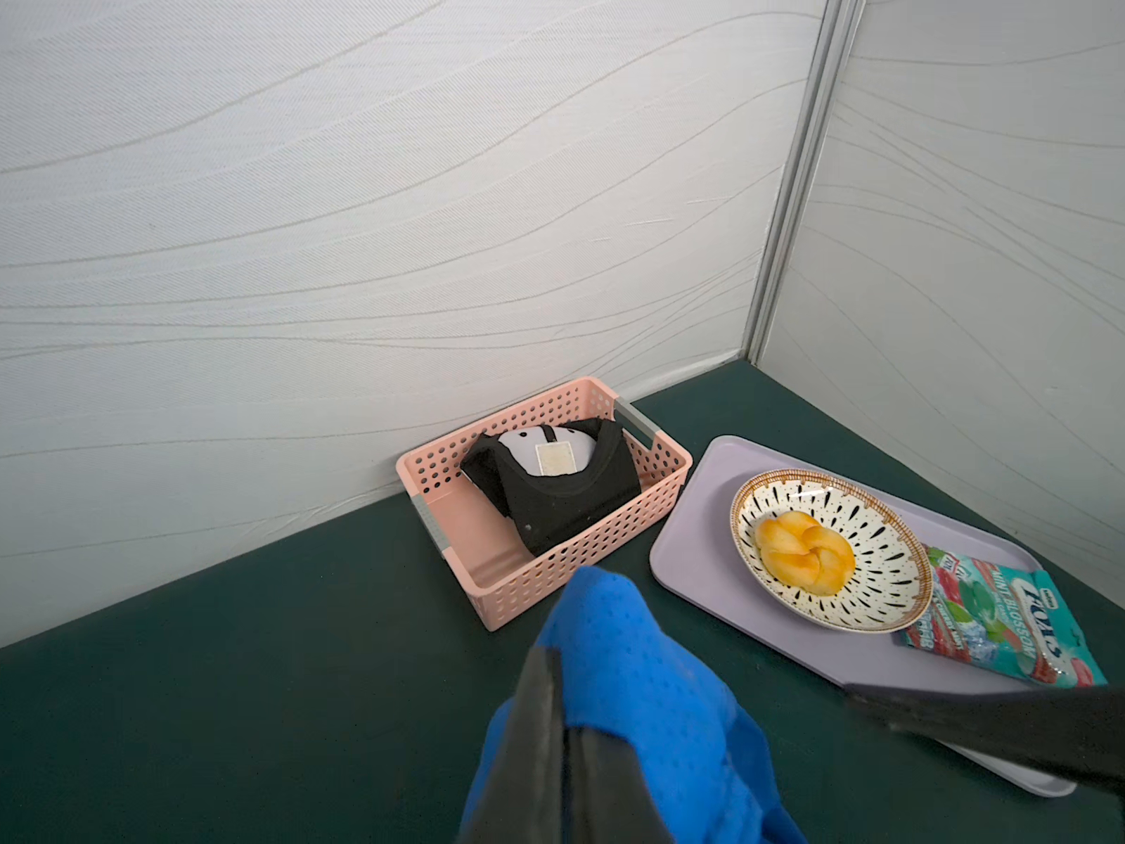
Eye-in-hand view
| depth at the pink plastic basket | 545 millimetres |
